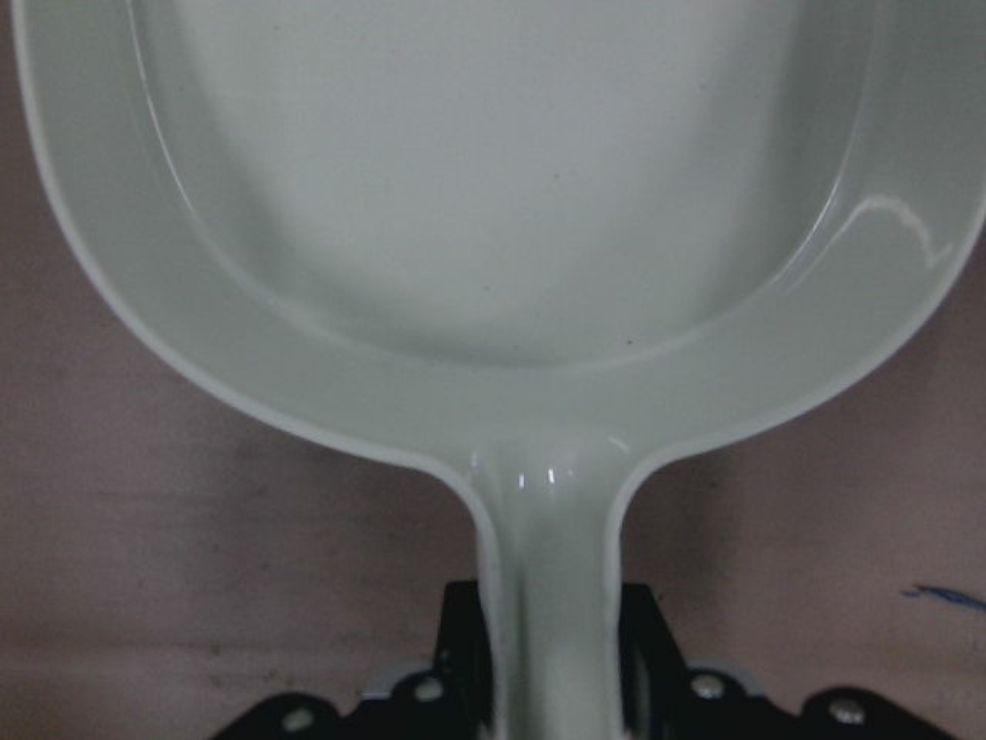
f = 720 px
1. Tell the distance of the fingers tips to the pan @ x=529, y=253. Reply in plain English.
Something like 10.3 centimeters.
